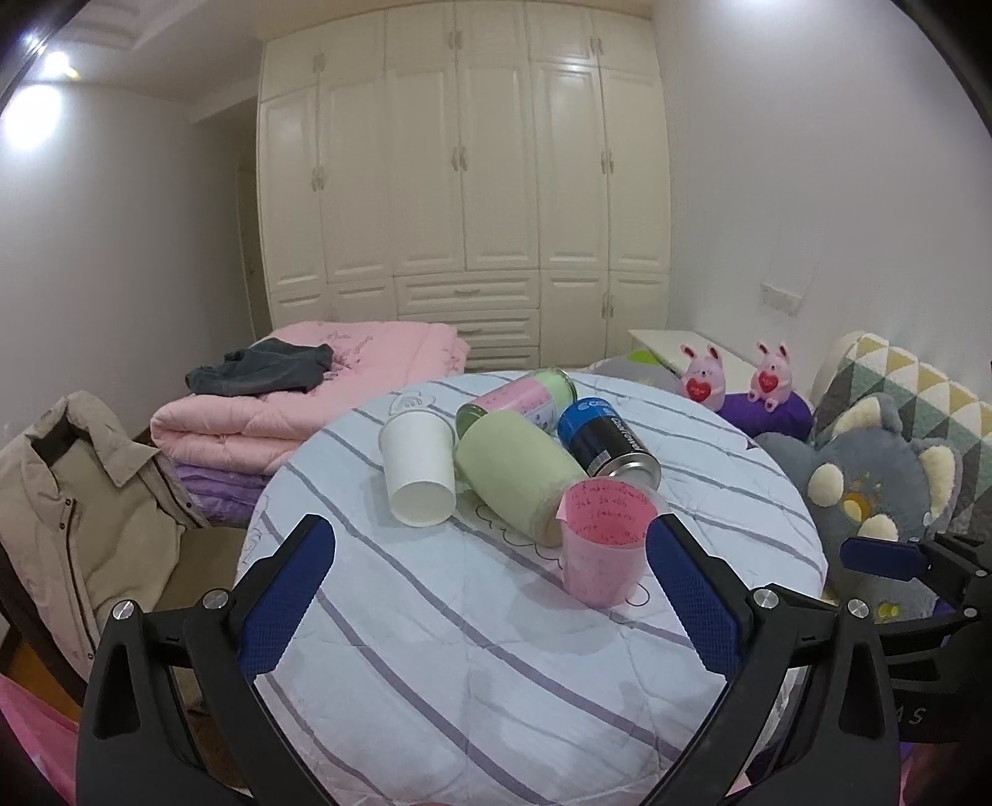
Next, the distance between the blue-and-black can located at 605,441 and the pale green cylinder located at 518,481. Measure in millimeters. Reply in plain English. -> In the real scene, the blue-and-black can located at 605,441 and the pale green cylinder located at 518,481 are separated by 83 millimeters, point to point.
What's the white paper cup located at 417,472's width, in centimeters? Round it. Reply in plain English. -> Width-wise, the white paper cup located at 417,472 comes in at 6 centimeters.
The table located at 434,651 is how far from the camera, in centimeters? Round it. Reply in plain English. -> From where the picture was taken, the table located at 434,651 is about 19 centimeters away.
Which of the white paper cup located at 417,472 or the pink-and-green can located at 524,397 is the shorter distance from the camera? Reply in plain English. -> Measured from the camera, the closer of the white paper cup located at 417,472 and the pink-and-green can located at 524,397 is the white paper cup.
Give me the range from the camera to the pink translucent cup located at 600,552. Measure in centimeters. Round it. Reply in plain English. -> The pink translucent cup located at 600,552 appears at a camera distance of 19 centimeters.
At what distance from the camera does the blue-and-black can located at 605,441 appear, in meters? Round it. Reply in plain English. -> The z-distance from the camera to the blue-and-black can located at 605,441 is 0.29 meters.
